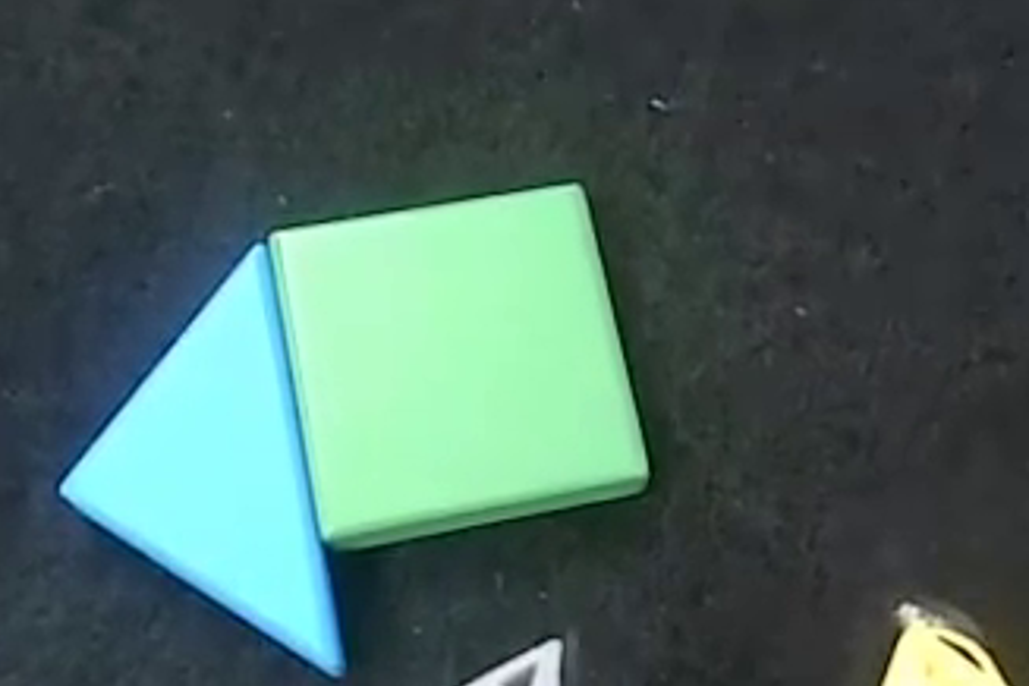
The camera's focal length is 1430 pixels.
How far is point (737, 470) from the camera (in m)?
0.163
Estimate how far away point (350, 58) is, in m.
0.169
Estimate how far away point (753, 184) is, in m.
0.171
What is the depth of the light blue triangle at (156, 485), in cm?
14.4
